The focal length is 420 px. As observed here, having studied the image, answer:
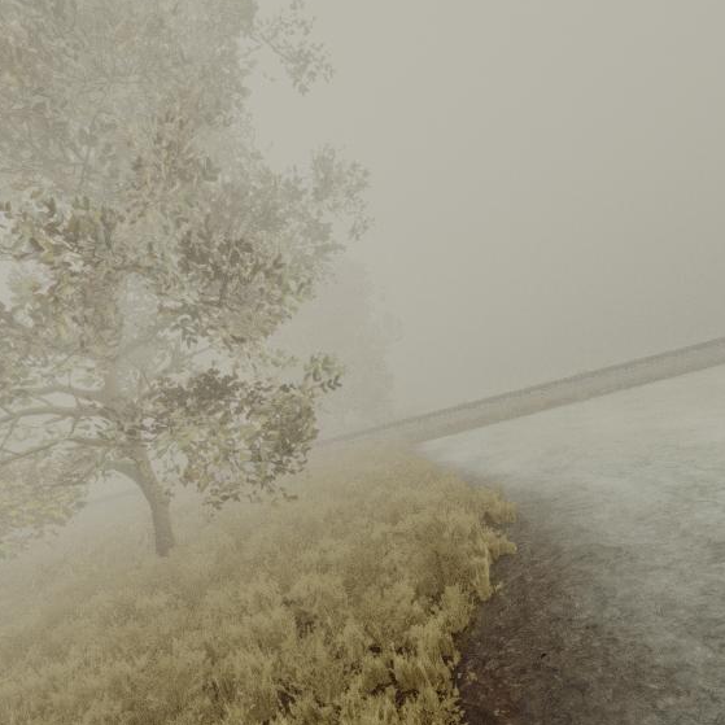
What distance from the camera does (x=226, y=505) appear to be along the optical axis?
14055mm

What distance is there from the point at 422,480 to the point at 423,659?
6812 mm

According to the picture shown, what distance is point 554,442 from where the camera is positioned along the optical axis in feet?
44.2

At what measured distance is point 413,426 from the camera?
73.1ft

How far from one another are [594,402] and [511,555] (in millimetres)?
16572

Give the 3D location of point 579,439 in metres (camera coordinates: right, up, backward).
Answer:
(6.76, -2.44, -13.29)

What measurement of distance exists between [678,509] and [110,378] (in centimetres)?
1181

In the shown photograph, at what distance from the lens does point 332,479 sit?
40.3ft

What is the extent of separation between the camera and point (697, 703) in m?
3.13

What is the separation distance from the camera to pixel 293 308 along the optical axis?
6.36 metres

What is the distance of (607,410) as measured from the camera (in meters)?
18.0

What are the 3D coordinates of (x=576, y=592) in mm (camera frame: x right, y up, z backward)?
(2473, -2677, -4845)

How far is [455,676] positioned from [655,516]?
4.38 metres

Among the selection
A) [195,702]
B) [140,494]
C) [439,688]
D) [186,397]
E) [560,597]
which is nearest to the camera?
[439,688]

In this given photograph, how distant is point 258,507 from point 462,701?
10108 millimetres

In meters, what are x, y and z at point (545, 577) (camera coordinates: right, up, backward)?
(2.31, -2.75, -5.28)

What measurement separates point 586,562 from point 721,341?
24184 millimetres

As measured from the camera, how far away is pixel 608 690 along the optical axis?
3.38 metres

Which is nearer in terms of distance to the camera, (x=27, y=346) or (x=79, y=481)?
(x=27, y=346)

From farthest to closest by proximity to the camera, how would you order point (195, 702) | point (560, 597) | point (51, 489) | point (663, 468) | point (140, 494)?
point (140, 494), point (51, 489), point (663, 468), point (560, 597), point (195, 702)

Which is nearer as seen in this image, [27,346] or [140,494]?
[27,346]

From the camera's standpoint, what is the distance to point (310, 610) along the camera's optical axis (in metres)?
5.21
